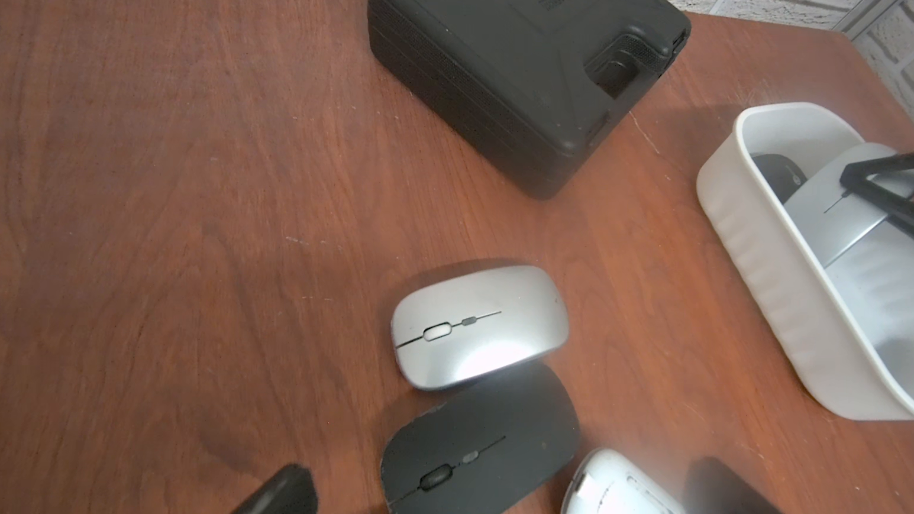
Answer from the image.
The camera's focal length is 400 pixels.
* **TCP lateral offset to the mouse at pixel 480,322:** 1.5 centimeters left
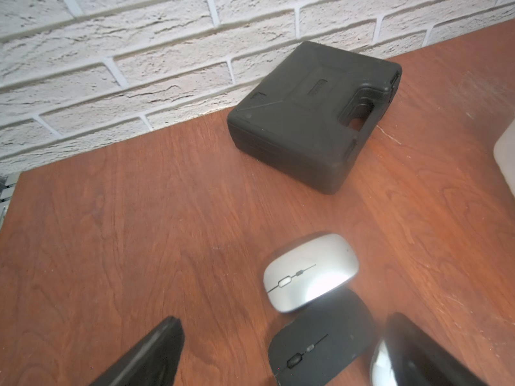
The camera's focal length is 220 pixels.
* **TCP lateral offset to the mouse at pixel 320,264:** 3.7 centimeters right
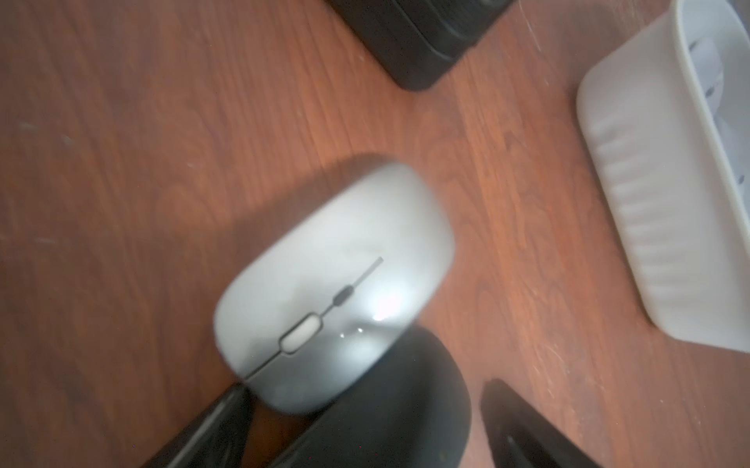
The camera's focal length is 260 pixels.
* **TCP lateral offset to the mouse at pixel 394,236:** 1.0 centimeters right
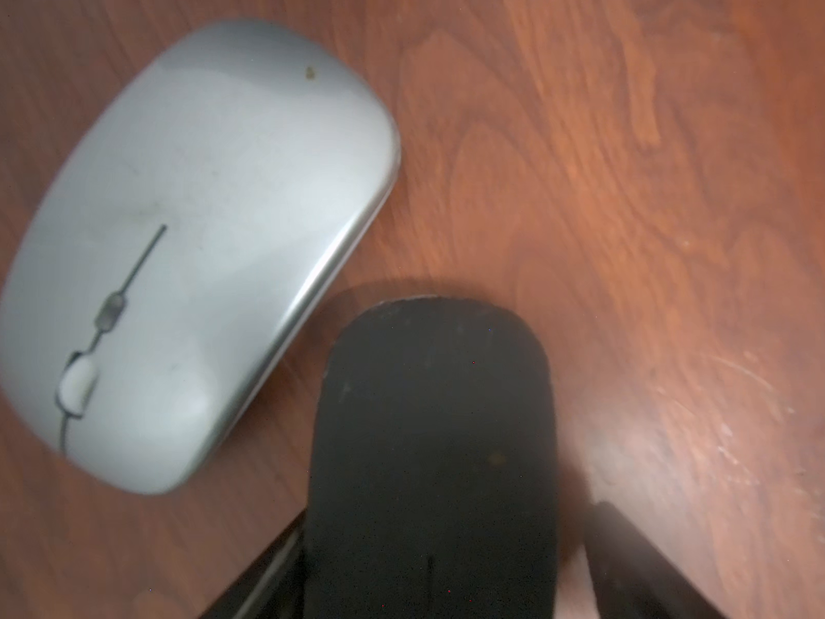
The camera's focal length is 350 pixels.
* **TCP lateral offset to the mouse at pixel 216,196:** 5.3 centimeters left
